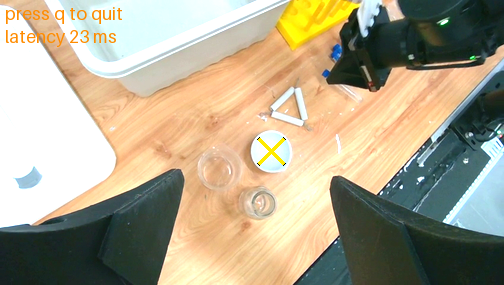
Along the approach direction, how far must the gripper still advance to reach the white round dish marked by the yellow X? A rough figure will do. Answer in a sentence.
Ignoring sideways offset, the white round dish marked by the yellow X is ahead of the fingertips along the approach axis by 169 millimetres.
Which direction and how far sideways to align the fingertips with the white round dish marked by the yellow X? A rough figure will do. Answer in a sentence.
To line the gripper up with the white round dish marked by the yellow X, it needs to move 21 millimetres to the right.
